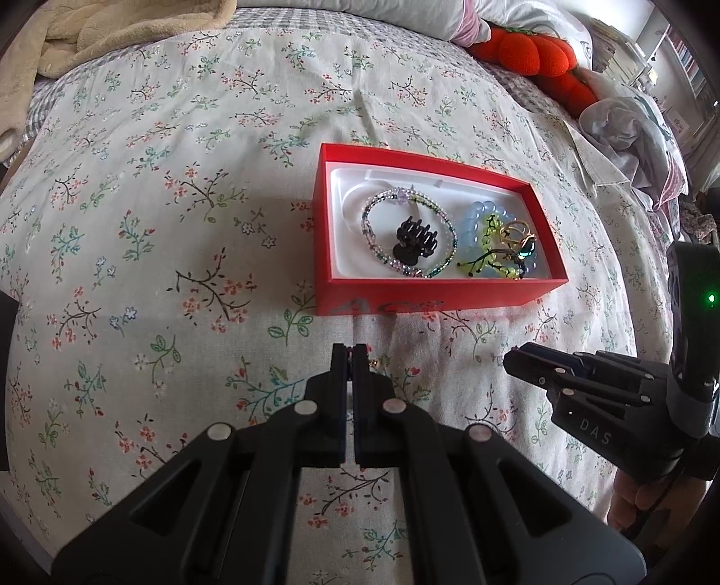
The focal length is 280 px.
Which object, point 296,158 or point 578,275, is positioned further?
point 578,275

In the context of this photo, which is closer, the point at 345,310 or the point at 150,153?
the point at 345,310

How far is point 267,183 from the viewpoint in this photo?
19.7 cm

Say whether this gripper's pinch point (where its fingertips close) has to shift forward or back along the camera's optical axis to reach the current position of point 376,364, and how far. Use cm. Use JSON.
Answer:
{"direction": "forward", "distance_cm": 4.2}

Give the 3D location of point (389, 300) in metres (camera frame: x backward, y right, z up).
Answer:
(-0.152, 0.023, -0.009)

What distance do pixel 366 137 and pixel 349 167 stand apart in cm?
10.1

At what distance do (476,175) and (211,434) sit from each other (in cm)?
22.0

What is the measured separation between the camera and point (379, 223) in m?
0.166

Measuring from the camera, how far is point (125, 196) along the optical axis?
16.8 cm

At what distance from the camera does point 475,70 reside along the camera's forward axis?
0.370 metres

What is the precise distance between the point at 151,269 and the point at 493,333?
0.819 feet

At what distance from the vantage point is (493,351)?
18.4cm

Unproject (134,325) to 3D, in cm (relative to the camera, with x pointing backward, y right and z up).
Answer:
(-13.7, -13.6, -2.7)

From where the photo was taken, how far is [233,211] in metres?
0.182

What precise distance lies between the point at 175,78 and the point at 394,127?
309 mm

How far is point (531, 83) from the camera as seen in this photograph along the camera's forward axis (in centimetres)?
48.9

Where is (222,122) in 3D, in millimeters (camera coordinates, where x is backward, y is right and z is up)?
(-228, -129, 165)

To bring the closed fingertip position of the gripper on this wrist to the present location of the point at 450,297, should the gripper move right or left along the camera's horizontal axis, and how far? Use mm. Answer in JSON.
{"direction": "right", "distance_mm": 61}

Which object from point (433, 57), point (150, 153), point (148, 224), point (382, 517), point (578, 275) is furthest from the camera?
point (433, 57)

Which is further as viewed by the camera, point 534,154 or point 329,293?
point 534,154

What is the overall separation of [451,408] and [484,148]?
0.320m

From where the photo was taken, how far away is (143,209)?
0.169 metres

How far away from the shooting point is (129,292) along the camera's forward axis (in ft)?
0.467

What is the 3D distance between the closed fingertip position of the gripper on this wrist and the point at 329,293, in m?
0.031

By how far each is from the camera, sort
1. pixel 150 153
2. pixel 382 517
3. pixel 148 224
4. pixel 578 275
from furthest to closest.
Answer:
pixel 578 275
pixel 150 153
pixel 148 224
pixel 382 517

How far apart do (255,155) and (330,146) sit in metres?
0.088

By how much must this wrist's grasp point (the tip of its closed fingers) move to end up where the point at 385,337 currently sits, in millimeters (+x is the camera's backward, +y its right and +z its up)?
(-47, 25, 0)
